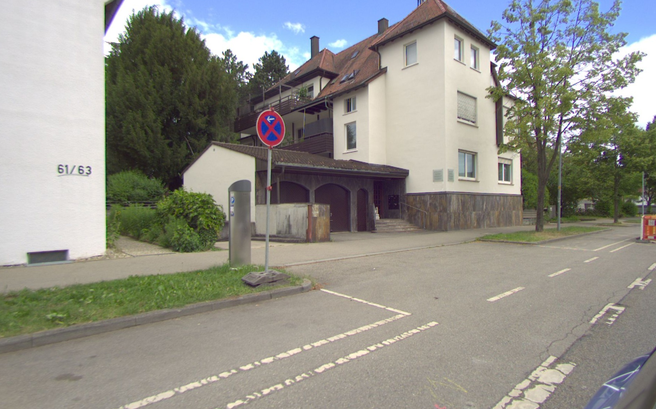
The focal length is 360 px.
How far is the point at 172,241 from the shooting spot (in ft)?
34.3

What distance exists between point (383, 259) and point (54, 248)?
8.09m

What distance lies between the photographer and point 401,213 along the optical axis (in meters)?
20.7

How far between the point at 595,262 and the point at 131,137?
2516cm

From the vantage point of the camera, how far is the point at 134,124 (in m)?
23.6

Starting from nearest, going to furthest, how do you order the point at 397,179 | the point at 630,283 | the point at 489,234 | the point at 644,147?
the point at 630,283 < the point at 489,234 < the point at 397,179 < the point at 644,147

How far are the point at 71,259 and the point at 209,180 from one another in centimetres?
1094

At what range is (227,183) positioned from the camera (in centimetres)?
1784

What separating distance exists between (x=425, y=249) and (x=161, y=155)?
20427 millimetres

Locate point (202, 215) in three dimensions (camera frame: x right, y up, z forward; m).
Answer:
(-3.70, -0.30, 10.61)

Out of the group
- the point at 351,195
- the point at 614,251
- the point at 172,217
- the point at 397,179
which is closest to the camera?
the point at 172,217

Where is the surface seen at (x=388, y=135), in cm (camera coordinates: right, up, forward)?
(358, 396, 2162)

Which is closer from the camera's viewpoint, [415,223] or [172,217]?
[172,217]

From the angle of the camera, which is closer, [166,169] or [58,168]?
[58,168]

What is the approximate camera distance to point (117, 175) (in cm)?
2302

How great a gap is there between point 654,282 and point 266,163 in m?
12.4

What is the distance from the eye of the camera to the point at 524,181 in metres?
25.3

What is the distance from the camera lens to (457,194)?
19.1 meters

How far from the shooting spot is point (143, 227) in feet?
43.4

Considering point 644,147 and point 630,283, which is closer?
point 630,283

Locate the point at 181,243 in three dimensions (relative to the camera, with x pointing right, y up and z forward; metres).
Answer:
(-4.16, -1.05, 10.19)

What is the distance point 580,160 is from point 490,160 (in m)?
14.9

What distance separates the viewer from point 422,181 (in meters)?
19.9
